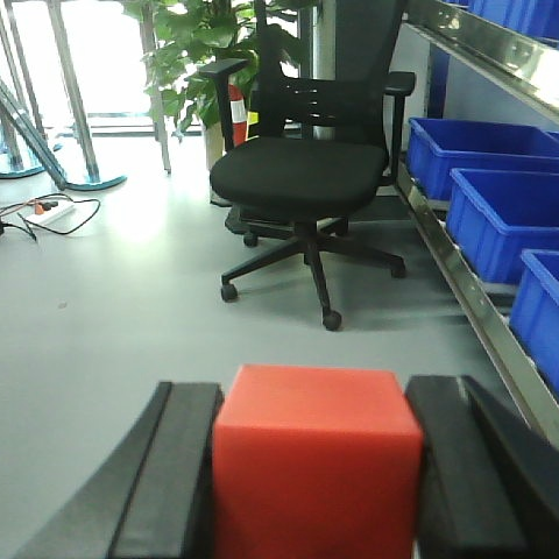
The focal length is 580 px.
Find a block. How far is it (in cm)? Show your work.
Location: (316, 451)
Edge pixels: (213, 461), (419, 461)
Size in the image = 419 − 213 = 206 px
Actual size ≈ 3.2 cm
Depth = focal length × actual size / size in the image = 580 × 3.2 / 206 = 9.0 cm
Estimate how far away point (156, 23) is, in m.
2.468
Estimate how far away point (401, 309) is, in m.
1.848
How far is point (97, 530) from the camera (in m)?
0.071
